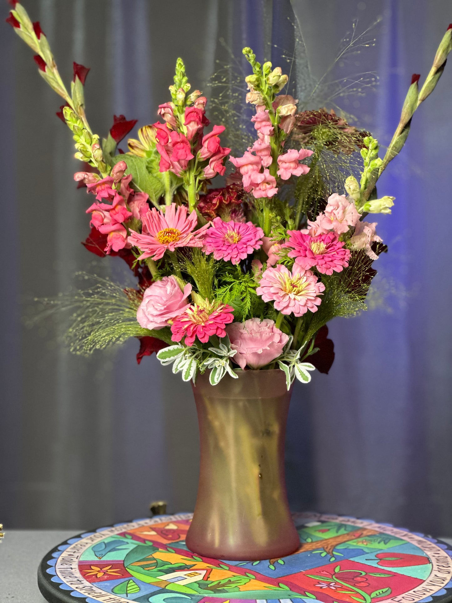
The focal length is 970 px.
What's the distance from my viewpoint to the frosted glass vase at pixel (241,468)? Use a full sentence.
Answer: Measured from the camera, the frosted glass vase at pixel (241,468) is 41.7 inches away.
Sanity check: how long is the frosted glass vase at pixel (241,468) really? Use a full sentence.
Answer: The true length of the frosted glass vase at pixel (241,468), not its pixel size, is 8.1 inches.
